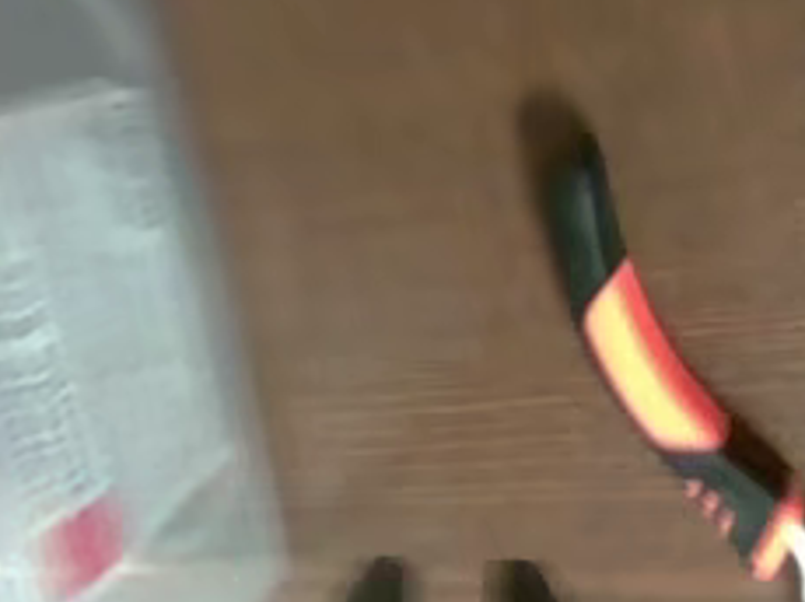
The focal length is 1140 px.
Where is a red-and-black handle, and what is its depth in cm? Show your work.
Location: (733, 470)
Edges: (548, 175), (783, 565)
Apparent size = sqrt((783 - 548)**2 + (565 - 175)**2) = 455 px
Real size ~ 8.7 cm
Depth = focal length * real size / apparent size = 1140 * 8.7 / 455 = 21.8 cm
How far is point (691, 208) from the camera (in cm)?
22.3
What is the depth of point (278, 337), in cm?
25.8
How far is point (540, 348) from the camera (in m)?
0.239
